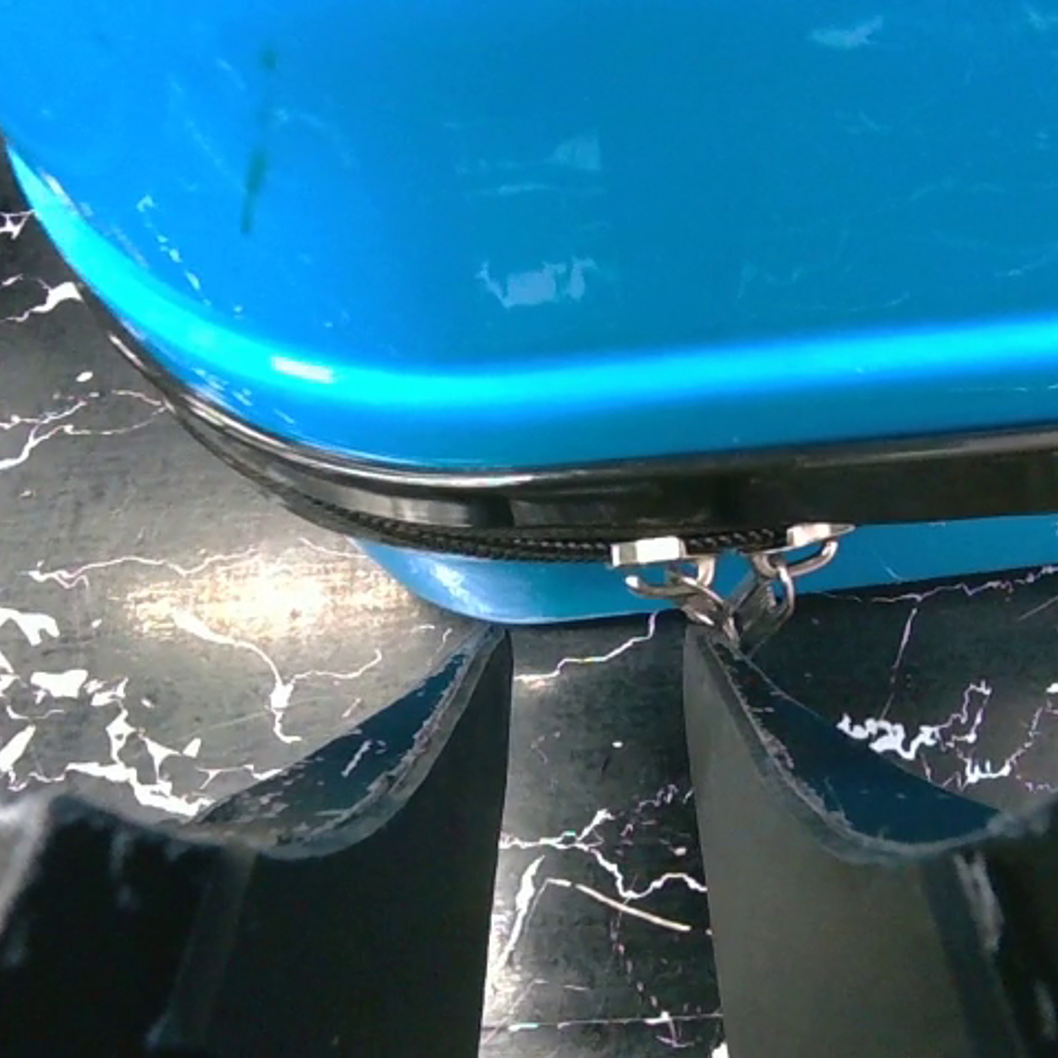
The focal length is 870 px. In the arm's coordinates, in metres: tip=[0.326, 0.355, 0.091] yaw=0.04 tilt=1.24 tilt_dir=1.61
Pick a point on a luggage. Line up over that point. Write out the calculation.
Luggage: at (768, 199)
Spot straight below the gripper: (591, 650)
Offset right in the image ~ 0.016 m
Offset up in the image ~ 0.017 m
Image right, in the arm's axes = (cos(yaw), sin(yaw)) = (cos(0.04), sin(0.04)) = (0.999, 0.040)
Image up, in the arm's axes = (-sin(yaw), cos(yaw)) = (-0.040, 0.999)
Move = offset right * image right + offset up * image up = 0.016 * (0.999, 0.040) + 0.017 * (-0.040, 0.999) = (0.015, 0.018) m
Target = tip + move = (0.326, 0.355) + (0.015, 0.018) = (0.341, 0.373) m
Distance to move = sqrt(0.015**2 + 0.018**2) = 0.023 m
Already lined up (within 0.02 m)? 0.023 >= 0.02, so no
